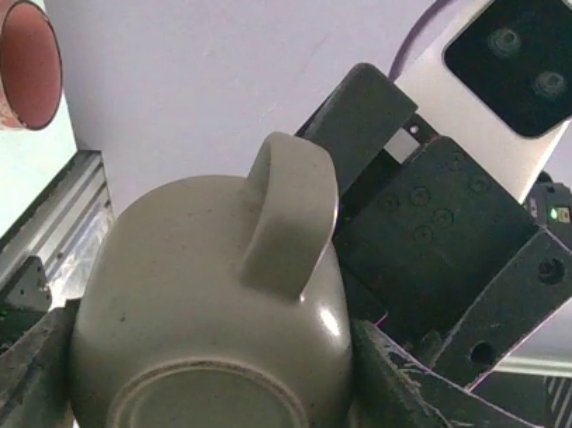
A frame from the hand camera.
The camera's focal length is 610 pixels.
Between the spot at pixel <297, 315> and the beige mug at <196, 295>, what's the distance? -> roughly 0.019 metres
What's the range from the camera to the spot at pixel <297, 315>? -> The depth is 0.112 metres.
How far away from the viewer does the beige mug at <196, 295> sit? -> Looks like 0.109 metres.
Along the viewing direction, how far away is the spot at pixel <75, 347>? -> 0.113 metres from the camera.
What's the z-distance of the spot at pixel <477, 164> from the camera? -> Estimated at 0.188 metres.
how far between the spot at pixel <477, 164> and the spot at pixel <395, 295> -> ~0.047 metres
